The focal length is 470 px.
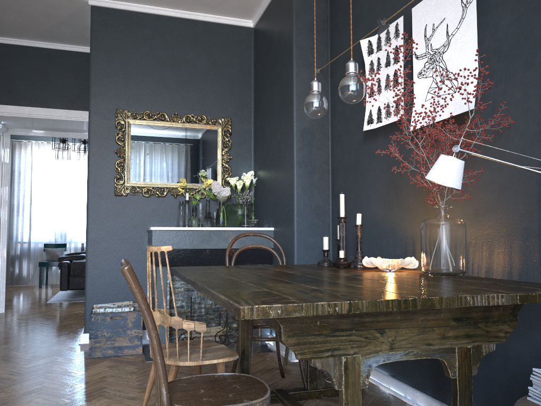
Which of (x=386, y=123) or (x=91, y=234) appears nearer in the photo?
(x=386, y=123)

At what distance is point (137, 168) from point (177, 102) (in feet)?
2.38

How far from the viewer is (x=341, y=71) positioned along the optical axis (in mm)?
3417

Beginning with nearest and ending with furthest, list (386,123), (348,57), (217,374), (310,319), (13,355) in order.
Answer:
(310,319) < (217,374) < (386,123) < (348,57) < (13,355)

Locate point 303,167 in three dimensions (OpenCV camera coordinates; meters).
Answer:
(0.25, -0.32, 3.49)

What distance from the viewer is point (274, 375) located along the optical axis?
3.01 meters

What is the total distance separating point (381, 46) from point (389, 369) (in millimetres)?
1880

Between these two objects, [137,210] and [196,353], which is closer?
[196,353]

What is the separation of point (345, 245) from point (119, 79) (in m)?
2.73

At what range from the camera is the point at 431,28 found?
227cm

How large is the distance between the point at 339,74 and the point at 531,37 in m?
1.73

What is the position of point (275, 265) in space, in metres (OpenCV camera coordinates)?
(0.03, 0.32, 2.70)

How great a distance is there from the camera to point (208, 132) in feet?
14.4

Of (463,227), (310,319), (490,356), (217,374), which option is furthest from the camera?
(490,356)

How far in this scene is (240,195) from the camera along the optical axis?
447 cm

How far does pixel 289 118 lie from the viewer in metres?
3.59

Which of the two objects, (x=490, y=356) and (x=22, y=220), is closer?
(x=490, y=356)

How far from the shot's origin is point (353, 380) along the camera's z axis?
1340 millimetres

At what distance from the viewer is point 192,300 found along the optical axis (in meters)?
4.23

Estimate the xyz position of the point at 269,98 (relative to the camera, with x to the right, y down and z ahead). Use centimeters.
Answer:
(-1, -98, 407)

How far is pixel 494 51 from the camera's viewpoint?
6.59ft

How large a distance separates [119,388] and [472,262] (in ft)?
6.83

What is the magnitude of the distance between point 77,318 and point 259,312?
473cm
